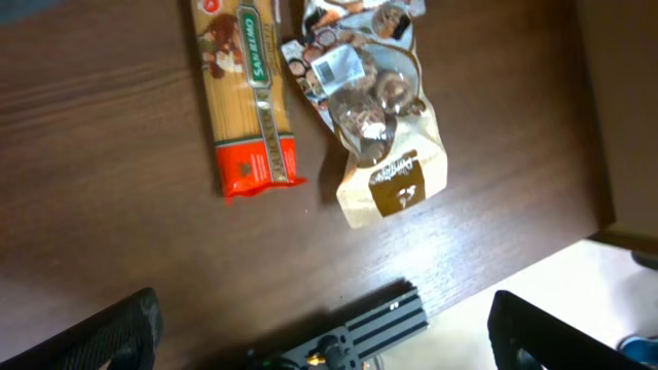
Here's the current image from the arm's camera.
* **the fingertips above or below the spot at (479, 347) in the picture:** above
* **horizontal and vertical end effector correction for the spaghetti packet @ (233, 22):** 91 mm left, then 81 mm up
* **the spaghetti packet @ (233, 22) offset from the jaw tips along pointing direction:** 283 mm
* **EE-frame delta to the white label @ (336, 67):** 9 mm right, then 37 mm up, then 311 mm forward
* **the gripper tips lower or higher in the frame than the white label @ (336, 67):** lower
